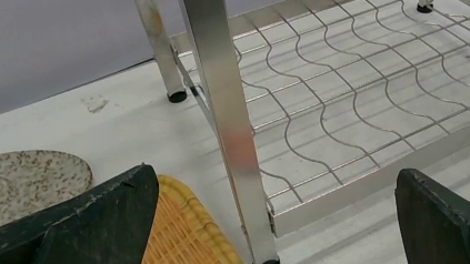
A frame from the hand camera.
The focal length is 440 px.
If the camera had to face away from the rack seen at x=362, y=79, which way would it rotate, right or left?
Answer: left
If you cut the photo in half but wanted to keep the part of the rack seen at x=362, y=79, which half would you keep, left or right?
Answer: right
